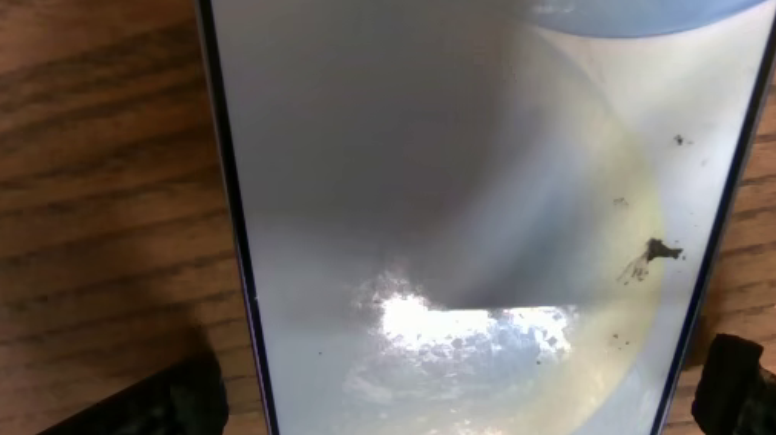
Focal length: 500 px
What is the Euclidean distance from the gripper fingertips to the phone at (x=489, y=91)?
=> Approx. 5.7cm
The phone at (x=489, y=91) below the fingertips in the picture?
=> No
